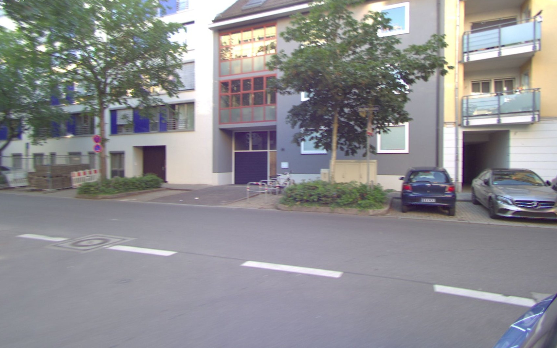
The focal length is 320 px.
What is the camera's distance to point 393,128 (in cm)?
1682

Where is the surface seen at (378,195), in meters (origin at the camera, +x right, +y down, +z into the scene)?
(3.41, 0.71, 11.43)

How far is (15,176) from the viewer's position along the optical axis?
19.7 metres

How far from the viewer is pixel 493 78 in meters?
16.6

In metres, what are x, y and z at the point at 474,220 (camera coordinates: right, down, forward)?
(5.67, 1.29, 9.79)

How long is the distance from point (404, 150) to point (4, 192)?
2221cm

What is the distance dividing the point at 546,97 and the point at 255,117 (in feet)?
45.5

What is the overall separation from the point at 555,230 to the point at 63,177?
76.3 feet

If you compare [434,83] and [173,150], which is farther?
[173,150]

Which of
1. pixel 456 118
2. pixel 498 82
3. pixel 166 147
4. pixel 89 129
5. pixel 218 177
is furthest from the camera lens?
pixel 89 129

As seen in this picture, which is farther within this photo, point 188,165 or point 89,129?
point 89,129

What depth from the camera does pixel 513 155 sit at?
15.0 m

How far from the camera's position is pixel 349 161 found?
1439 cm

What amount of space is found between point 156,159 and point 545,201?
71.8ft

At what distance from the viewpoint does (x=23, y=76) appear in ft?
65.2

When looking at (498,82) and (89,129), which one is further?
(89,129)

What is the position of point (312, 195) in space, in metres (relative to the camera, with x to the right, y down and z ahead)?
(1.18, 0.72, 11.67)

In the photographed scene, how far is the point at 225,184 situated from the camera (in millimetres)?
19948

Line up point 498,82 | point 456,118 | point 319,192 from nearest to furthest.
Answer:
1. point 319,192
2. point 456,118
3. point 498,82

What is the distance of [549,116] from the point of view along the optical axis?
47.4ft

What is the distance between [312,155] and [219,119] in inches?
258

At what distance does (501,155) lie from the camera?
667 inches

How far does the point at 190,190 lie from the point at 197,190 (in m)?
0.34
